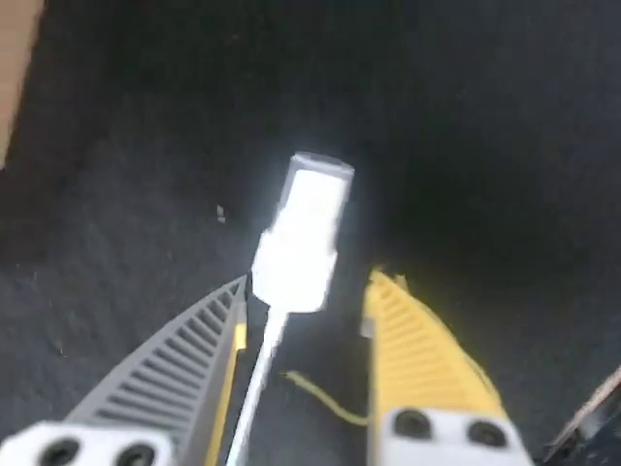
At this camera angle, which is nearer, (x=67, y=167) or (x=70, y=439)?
(x=70, y=439)

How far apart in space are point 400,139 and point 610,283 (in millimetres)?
86

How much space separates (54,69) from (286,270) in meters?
0.095

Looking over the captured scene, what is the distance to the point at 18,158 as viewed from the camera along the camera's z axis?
0.143 m

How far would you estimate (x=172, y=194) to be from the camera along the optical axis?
0.144m

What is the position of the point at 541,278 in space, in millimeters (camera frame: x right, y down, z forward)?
(80, 16, 147)

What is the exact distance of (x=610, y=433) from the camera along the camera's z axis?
0.162 meters

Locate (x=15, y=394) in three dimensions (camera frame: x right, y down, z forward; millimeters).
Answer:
(-110, 64, 171)

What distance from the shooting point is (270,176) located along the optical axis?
14.1cm

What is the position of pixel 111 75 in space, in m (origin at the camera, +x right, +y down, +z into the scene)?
(-0.057, -0.046, 0.134)

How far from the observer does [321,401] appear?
0.544 feet

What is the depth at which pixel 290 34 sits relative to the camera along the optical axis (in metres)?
0.128

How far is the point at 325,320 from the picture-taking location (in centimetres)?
15.6

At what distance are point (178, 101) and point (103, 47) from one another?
0.086ft

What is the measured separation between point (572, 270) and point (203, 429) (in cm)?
12.7

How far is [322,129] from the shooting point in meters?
0.136

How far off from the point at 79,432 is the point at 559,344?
0.494 feet

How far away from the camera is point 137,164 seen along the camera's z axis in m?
0.142

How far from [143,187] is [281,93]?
0.178 ft

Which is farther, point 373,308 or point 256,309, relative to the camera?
point 256,309

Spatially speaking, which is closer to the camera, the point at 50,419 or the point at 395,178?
the point at 395,178

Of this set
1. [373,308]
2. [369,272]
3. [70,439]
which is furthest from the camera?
[369,272]

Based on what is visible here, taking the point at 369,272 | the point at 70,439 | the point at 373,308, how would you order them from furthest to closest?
the point at 369,272 > the point at 373,308 > the point at 70,439
